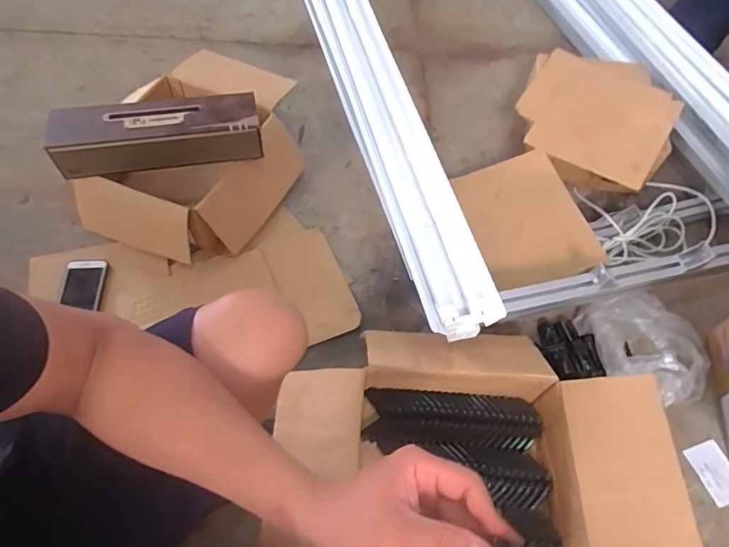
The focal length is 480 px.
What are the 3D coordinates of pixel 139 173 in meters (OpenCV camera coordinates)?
(-0.492, -0.218, 1.049)

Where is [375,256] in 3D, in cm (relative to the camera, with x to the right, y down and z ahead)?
(2.4, -3.8, 103.7)

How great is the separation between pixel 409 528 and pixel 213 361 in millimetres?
244

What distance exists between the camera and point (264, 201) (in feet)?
3.598

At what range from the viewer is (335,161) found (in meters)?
1.157

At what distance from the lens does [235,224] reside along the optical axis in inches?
42.63

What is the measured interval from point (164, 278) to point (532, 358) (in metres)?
0.747

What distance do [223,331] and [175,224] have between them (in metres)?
0.644

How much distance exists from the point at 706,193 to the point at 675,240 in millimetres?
150

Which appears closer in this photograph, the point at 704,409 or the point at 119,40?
the point at 704,409

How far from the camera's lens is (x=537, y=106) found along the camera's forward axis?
3.685ft

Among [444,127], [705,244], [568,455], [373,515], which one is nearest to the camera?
[373,515]

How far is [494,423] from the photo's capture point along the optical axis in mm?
811

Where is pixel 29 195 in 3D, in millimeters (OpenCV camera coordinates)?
(-788, -183, 1130)

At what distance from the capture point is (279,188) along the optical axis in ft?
3.608

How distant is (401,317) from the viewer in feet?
3.141

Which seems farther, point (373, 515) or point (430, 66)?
point (430, 66)

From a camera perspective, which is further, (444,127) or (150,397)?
(444,127)

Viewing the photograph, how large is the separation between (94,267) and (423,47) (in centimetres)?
109.0

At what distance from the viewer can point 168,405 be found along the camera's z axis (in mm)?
388

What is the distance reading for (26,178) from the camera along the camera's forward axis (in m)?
1.142

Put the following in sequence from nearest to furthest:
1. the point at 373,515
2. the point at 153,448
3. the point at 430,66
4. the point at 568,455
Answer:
1. the point at 373,515
2. the point at 153,448
3. the point at 568,455
4. the point at 430,66

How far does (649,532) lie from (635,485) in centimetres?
5.9
